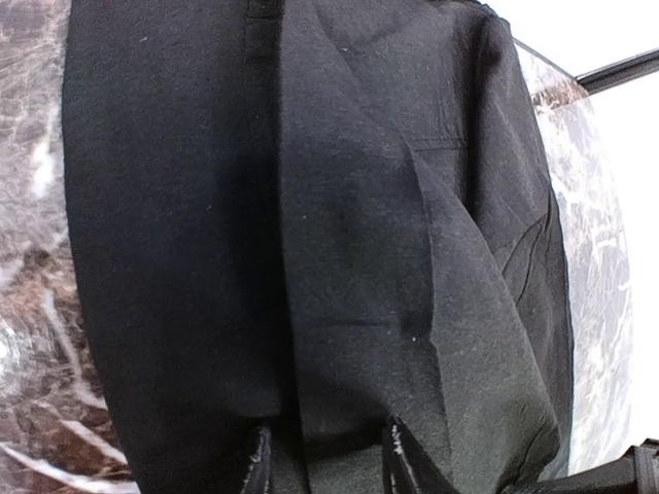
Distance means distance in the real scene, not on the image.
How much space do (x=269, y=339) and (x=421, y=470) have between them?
0.174ft

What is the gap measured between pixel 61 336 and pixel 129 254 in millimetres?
29

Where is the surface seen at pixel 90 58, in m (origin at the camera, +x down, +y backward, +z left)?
(-0.056, -0.079, 0.068)

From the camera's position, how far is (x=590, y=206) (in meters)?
0.286

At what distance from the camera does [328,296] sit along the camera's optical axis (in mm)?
105

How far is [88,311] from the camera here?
0.247 feet

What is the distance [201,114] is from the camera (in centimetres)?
9.4

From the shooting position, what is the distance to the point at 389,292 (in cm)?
11.4

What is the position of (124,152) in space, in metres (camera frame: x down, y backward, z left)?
(-0.026, -0.083, 0.053)

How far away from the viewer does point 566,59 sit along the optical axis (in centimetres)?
35.9

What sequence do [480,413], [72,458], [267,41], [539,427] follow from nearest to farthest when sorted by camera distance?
1. [72,458]
2. [267,41]
3. [480,413]
4. [539,427]

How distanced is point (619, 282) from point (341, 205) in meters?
0.443

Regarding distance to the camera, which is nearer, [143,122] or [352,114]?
[143,122]

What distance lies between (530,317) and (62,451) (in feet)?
0.717

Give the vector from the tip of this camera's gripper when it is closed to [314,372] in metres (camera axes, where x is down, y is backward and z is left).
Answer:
(-0.018, -0.007, 0.004)

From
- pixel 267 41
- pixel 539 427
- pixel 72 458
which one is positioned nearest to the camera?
pixel 72 458

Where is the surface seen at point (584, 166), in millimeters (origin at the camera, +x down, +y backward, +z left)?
(-87, -294, -278)

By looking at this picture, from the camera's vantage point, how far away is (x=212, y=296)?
0.296ft

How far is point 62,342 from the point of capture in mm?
72

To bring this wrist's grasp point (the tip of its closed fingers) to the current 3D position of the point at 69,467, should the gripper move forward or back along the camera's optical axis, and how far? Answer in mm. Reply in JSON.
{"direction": "back", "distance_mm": 27}

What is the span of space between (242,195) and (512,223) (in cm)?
14.4

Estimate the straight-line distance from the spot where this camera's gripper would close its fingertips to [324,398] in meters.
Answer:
0.011

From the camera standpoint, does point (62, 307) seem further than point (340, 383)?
No

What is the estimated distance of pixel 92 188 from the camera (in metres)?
0.079

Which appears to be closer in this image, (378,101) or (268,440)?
(268,440)

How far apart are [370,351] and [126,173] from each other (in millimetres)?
89

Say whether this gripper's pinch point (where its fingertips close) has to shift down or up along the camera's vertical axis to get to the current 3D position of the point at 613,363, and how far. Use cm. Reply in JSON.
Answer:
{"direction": "down", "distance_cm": 8.3}
